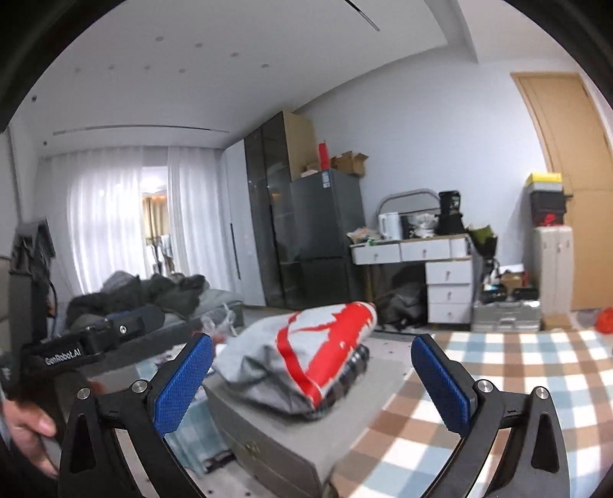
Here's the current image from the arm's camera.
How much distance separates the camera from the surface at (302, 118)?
219 cm
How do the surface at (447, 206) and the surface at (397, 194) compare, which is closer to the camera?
The surface at (447, 206)
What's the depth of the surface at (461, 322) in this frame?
131 cm
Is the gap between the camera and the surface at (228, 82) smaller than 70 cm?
No
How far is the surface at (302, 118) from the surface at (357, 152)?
75 cm
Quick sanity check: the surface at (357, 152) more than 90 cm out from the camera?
Yes
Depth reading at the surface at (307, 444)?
28 cm
